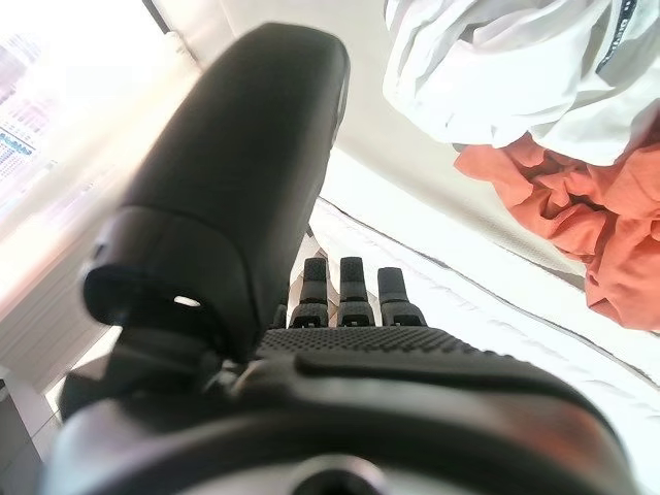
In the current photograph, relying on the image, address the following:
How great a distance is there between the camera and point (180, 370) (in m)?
0.051

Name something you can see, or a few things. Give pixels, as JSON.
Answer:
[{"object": "white cloth", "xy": [494, 62]}]

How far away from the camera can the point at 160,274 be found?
0.045m

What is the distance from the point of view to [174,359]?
0.051 m

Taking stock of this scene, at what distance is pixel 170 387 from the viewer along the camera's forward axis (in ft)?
0.168

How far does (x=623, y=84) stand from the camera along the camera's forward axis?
0.187 meters

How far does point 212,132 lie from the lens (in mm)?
55

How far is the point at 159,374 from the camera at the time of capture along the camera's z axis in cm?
5.1

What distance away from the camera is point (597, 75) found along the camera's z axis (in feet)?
0.610
